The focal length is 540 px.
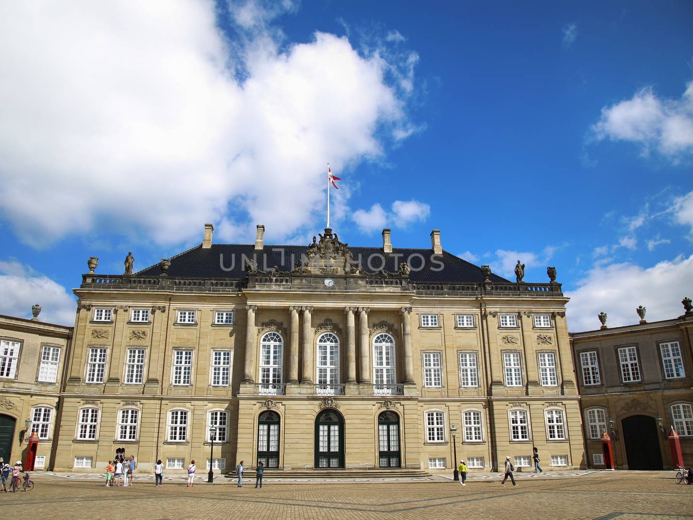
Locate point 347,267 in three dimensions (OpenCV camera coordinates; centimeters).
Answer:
(10, 59, 4205)

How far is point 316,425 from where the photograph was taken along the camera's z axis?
3832cm

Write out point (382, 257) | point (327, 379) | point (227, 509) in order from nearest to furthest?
point (227, 509), point (327, 379), point (382, 257)

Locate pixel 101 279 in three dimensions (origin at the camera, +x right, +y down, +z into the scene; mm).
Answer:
(-18990, 1489, 40965)

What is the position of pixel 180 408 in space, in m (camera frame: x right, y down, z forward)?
(-12.08, 10.84, 38.70)

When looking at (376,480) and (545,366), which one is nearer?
(376,480)

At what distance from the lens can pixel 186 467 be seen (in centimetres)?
3766

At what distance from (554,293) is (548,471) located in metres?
13.7

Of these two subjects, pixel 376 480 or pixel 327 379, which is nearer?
pixel 376 480

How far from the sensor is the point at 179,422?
127 feet

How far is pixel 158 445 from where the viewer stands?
3776 cm

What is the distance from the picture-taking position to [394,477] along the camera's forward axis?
35515 millimetres

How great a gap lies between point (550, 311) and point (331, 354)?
18.1 meters

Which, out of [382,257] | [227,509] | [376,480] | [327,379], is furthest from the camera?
[382,257]

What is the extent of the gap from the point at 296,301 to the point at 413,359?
10.1 meters

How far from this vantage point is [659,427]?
39174 mm

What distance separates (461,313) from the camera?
43177mm

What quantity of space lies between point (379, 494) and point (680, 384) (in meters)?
26.6

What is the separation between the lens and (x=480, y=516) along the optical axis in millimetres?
18710

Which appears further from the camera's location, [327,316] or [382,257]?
[382,257]

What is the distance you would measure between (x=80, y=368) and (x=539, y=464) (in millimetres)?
34440

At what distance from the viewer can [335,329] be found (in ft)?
136

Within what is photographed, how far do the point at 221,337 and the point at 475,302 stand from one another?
66.6 ft
